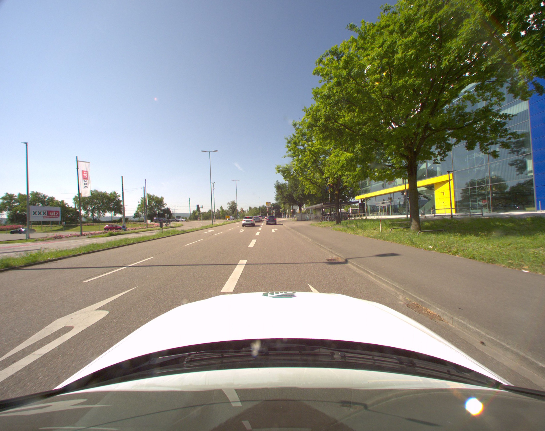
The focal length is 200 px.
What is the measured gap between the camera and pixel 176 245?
1110cm

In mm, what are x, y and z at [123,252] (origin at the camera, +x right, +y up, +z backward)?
(-7124, -1736, -9533)

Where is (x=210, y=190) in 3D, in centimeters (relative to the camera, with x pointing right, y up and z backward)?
(-1071, 386, -3325)

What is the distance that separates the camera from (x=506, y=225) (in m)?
9.62

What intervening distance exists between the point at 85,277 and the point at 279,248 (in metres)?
6.74

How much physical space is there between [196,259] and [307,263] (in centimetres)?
401

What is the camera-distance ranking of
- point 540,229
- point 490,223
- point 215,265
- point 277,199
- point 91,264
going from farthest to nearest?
point 277,199, point 490,223, point 540,229, point 91,264, point 215,265

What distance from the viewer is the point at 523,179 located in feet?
61.5

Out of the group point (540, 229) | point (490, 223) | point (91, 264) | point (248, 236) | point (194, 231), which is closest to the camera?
point (91, 264)

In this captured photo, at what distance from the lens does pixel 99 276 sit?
18.3ft

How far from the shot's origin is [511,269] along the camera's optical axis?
449 cm

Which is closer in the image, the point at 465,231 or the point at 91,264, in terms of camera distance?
the point at 91,264

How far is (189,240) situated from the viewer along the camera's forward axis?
13964mm

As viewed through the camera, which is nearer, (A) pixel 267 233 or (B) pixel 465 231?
(B) pixel 465 231

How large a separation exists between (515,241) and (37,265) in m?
16.3

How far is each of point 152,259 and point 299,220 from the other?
3613 centimetres

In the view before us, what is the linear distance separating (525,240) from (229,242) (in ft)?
40.9

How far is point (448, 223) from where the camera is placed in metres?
12.5

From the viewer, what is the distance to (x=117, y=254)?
8942 mm

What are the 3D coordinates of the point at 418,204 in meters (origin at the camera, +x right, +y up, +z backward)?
(7.76, 0.50, -11.08)

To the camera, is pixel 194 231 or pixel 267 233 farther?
pixel 194 231

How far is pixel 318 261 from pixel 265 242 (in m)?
5.46

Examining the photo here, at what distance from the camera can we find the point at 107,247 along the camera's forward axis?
1053 cm
